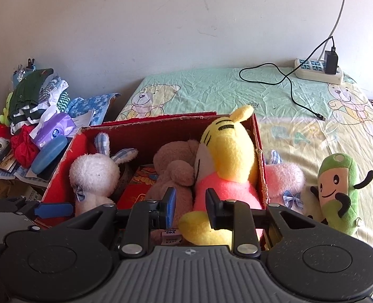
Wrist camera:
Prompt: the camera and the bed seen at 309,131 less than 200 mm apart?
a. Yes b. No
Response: b.

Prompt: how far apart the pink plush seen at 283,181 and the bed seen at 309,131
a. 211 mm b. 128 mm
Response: a.

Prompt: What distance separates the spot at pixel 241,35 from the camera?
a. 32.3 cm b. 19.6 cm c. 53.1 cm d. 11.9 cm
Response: c.

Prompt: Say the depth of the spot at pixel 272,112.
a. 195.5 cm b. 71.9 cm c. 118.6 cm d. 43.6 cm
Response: d.

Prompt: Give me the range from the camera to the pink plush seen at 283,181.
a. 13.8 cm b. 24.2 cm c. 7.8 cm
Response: b.

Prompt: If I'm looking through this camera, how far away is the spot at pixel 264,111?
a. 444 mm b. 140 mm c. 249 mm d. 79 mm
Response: a.

